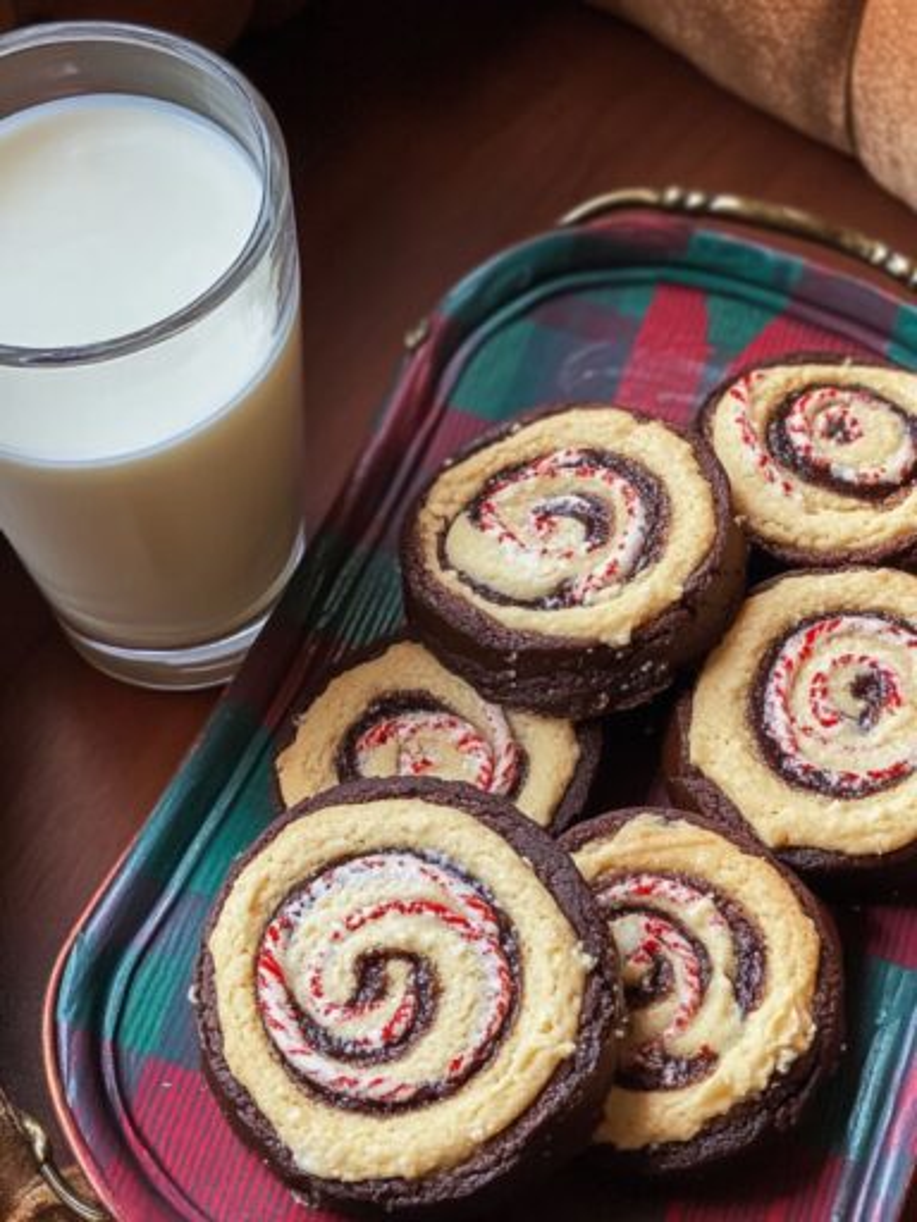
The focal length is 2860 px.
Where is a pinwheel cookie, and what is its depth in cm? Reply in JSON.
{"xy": [710, 986], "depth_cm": 47.7}
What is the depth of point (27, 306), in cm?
48.8
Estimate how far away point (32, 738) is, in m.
0.550
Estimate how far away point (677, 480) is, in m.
0.513
